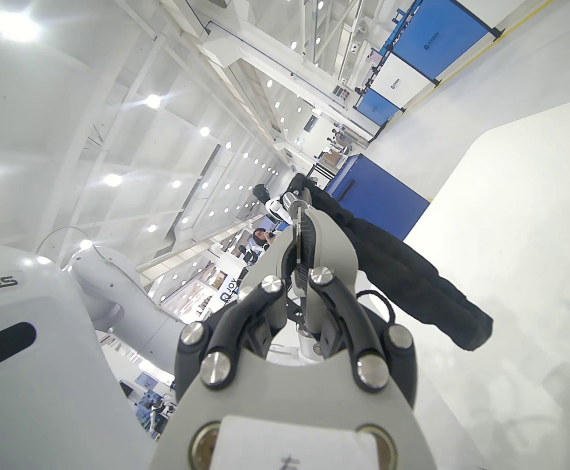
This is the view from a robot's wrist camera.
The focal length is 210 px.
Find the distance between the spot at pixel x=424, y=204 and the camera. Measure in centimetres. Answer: Approximately 119.0 cm
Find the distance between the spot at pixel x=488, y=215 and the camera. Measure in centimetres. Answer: Approximately 41.7 cm
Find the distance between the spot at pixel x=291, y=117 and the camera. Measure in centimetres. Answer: Approximately 579.4 cm
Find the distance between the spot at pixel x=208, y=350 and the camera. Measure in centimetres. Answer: Approximately 6.4 cm
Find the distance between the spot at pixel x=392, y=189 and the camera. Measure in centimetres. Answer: Approximately 120.5 cm
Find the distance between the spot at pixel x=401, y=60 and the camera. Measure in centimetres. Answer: Approximately 367.5 cm
